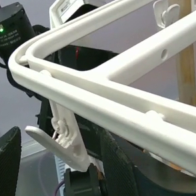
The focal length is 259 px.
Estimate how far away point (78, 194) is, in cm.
47.0
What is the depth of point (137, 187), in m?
0.078
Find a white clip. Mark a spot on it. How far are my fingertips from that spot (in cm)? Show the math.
Where the fingertips would meet: pixel (61, 137), depth ≈ 14.9 cm
White clip: pixel (69, 133), depth ≈ 26.4 cm
Forward = object depth − fingertip depth = 26.4 − 14.9 = 11.5 cm
Right of the fingertips ≈ 0.8 cm
Down from the fingertips ≈ 1.2 cm
Total distance = √(forward² + right² + down²) = √(11.5² + 0.8² + 1.2²) = 11.6 cm
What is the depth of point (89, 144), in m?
0.254
